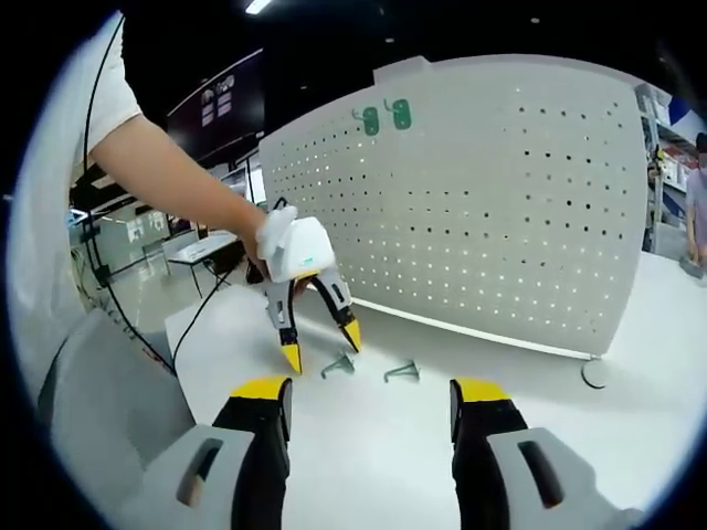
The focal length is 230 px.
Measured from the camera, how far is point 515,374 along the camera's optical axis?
23.0 centimetres

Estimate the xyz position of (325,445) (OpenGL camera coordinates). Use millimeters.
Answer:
(-42, -175, -185)

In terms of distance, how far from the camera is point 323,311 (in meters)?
0.435

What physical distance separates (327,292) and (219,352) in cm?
23.8

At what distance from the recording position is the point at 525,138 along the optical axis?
0.182 metres

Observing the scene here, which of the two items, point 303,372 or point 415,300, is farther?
point 415,300

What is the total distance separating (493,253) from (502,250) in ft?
0.042

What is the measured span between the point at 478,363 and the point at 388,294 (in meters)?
0.190

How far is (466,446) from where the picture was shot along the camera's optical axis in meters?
0.061

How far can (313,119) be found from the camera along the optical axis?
0.348m

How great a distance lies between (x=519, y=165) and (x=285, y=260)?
273mm

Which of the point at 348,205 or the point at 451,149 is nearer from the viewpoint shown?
the point at 451,149

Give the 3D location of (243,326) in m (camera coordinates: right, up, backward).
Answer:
(-0.243, -0.108, -0.406)

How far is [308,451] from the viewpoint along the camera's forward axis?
0.178 meters

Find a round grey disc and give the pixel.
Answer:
(597, 375)

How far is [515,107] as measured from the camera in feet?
0.563

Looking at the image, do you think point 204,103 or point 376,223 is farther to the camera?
point 204,103

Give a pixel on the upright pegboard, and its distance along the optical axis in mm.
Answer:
(497, 199), 233 mm

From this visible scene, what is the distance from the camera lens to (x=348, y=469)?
0.158 m
